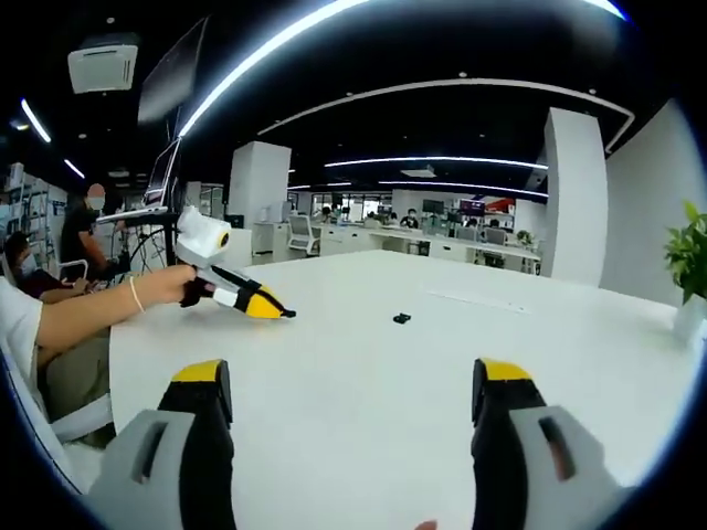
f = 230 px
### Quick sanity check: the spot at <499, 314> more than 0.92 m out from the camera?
no

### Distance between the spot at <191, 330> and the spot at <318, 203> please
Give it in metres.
5.477

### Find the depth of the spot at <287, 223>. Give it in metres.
3.824

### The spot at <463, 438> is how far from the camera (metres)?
0.131

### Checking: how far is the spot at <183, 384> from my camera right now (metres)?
0.068

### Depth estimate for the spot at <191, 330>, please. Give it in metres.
0.261

